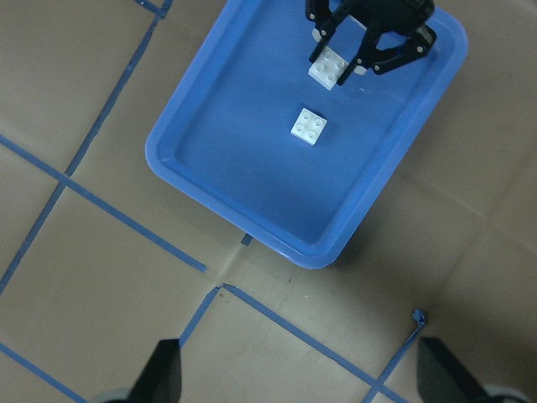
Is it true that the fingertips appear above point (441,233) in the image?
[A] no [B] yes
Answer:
[A] no
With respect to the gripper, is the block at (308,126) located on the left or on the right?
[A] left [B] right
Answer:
[B] right
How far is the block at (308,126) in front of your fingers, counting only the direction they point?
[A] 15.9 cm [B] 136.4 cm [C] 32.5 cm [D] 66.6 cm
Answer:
[C] 32.5 cm
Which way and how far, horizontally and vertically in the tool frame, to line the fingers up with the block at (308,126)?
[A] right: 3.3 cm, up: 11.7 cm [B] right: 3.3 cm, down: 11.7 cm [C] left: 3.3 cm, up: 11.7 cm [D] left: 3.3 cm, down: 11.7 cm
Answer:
[A] right: 3.3 cm, up: 11.7 cm
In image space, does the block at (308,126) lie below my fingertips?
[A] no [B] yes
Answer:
[A] no
